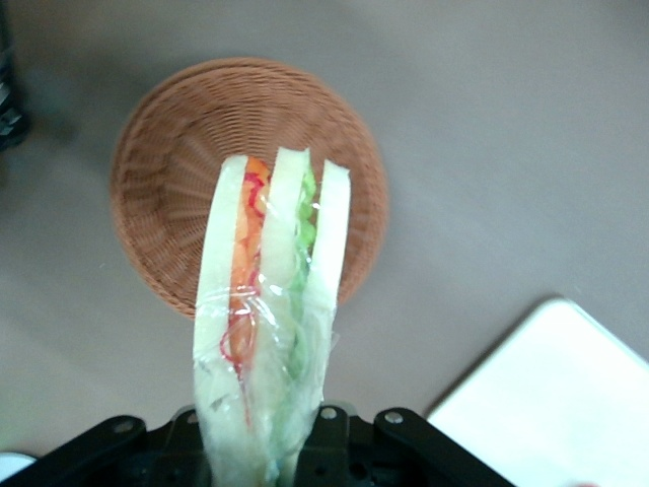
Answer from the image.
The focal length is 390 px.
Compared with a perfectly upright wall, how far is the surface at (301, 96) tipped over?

29°

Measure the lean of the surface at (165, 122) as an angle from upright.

33°

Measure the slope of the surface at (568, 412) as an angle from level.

0°

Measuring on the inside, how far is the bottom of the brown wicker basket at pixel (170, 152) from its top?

5.4 cm

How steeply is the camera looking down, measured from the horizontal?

75°

